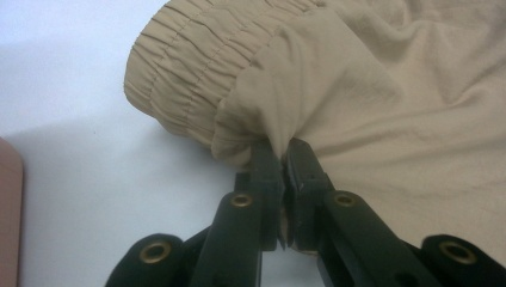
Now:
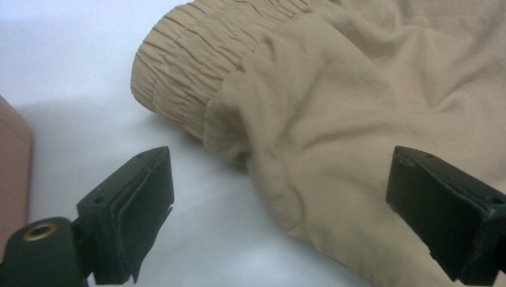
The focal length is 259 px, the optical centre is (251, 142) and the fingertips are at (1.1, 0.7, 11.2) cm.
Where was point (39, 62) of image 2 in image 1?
[30, 88]
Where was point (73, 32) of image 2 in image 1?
[62, 53]
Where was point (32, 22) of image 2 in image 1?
[22, 46]
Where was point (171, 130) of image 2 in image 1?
[176, 146]
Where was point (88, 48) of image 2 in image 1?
[78, 68]
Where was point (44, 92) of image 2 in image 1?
[35, 119]
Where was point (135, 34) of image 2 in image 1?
[124, 49]
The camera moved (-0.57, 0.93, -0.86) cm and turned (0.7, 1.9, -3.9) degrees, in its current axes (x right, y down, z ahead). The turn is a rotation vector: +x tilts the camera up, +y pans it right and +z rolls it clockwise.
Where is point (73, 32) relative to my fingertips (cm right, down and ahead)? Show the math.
In image 1: (62, 53)
Lens distortion: small
Without the rotation = (62, 53) rotated by (-0.7, -1.9, 3.9) degrees = (56, 41)
Parallax in x = 56 - 73 = -17 px
Pixels from centre = 56 - 251 = -195 px
Depth = (focal length · move right - pixels from centre · move ahead) / parallax = (259 · (-0.57) - (-195) · (-0.86)) / (-17) = (-147.63 - 167.7) / (-17) = -315.33 / (-17) = 18.5 cm
Right of the camera ≈ -12.9 cm
Down from the camera ≈ -8.0 cm
From the fingertips = (right, down, depth) - fingertips = (-12.9, -8.0, 18.5) - (1.1, 0.7, 11.2) = (-14.0, -8.7, 7.3) cm
If I closed now, would that point be between the fingertips? no
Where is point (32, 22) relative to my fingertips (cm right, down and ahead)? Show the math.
In image 1: (22, 46)
Lens distortion: small, but the point shifts too little to triangulate reliably
Depth by eye ≈ 18.1 cm
Right of the camera = (x - centre x) · depth / focal length = (32 - 251) · 18.1 / 259 = -15.3 cm
Down from the camera = (y - centre y) · depth / focal length = (22 - 142) · 18.1 / 259 = -8.4 cm
From the fingertips = (right, down, depth) - fingertips = (-15.3, -8.4, 18.1) - (1.1, 0.7, 11.2) = (-16.4, -9.1, 6.9) cm
If I closed now, would that point be between the fingertips? no
